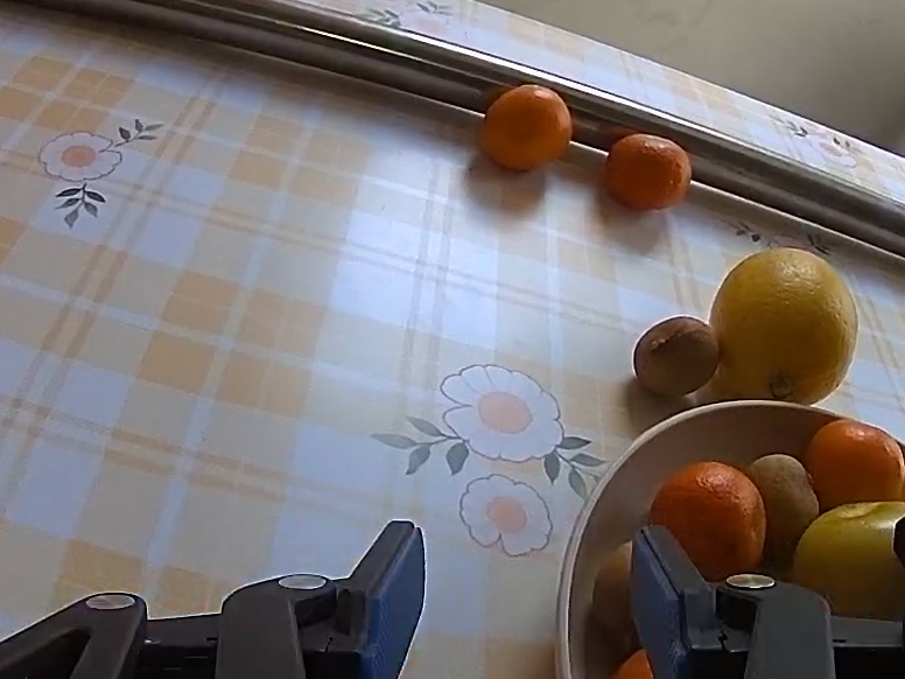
Does dragging the kiwi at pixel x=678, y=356 rightward take it away from the middle of the image?
yes
Is the claim 'the kiwi is not on the left side of the photo' correct?
yes
